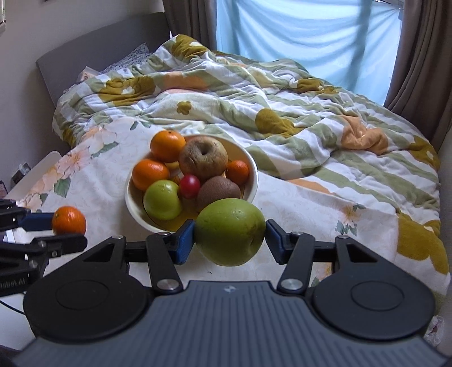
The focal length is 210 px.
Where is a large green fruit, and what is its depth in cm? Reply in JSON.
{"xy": [230, 231], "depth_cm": 11.7}
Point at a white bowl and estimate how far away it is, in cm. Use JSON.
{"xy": [253, 168], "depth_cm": 29.5}
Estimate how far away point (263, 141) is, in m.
0.61
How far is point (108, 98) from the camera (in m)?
0.89
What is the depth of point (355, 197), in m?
0.46
